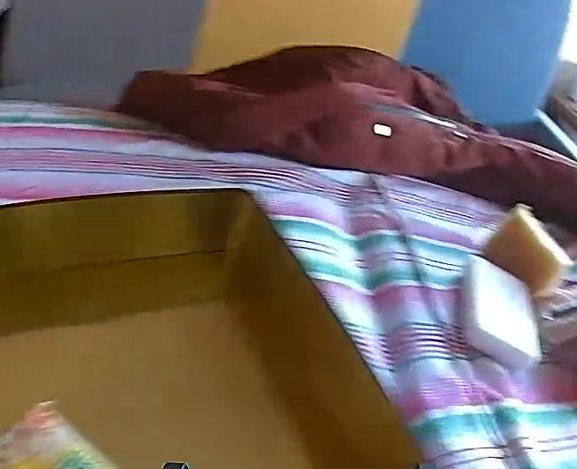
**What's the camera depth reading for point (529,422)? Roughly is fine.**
0.32 m.

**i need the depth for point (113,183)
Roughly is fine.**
0.39 m.

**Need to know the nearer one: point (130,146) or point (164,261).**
Point (164,261).

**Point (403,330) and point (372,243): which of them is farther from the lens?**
Point (372,243).

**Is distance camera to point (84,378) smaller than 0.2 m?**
No.

